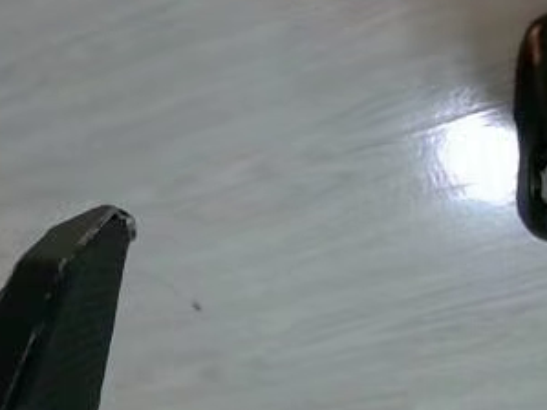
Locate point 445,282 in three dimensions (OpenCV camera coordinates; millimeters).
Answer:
(153, 69, 676)

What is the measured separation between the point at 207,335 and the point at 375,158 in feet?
0.814

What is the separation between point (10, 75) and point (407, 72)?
36.2cm

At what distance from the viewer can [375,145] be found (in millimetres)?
642

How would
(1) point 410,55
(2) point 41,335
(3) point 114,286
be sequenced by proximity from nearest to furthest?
1. (2) point 41,335
2. (3) point 114,286
3. (1) point 410,55

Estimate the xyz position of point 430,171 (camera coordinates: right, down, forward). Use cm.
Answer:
(13.5, -2.9, 64.0)

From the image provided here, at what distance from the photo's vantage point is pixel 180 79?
65.1 centimetres

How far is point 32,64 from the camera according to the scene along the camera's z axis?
0.675 meters

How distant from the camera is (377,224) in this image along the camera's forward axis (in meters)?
0.667

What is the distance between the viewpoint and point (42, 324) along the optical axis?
0.081 metres

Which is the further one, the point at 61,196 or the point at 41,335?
the point at 61,196

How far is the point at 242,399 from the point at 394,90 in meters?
0.349

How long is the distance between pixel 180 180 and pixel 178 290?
113 mm

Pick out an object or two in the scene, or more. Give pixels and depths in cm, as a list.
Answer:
- pale wood floor [255, 0]: 61.1 cm

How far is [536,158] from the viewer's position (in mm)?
587

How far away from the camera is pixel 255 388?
761 millimetres

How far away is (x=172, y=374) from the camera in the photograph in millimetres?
775
